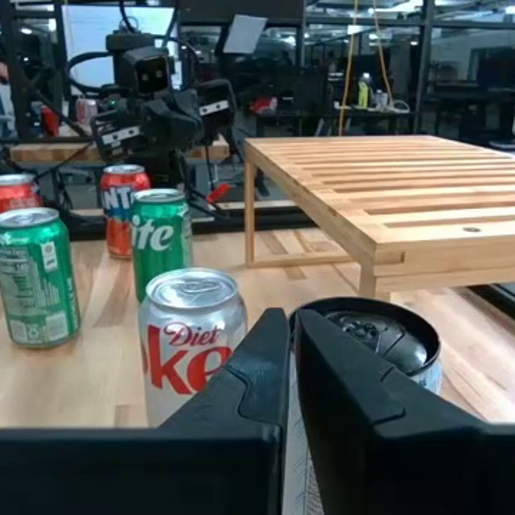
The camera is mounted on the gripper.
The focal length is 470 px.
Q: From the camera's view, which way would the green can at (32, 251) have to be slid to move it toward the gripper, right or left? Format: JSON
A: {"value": "right"}
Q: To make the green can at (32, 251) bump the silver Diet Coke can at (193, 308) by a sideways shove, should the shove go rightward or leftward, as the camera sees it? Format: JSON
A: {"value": "rightward"}
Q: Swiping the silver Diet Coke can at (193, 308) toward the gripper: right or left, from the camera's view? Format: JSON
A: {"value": "right"}
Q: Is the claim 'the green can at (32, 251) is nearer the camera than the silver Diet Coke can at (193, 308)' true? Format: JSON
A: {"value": "no"}
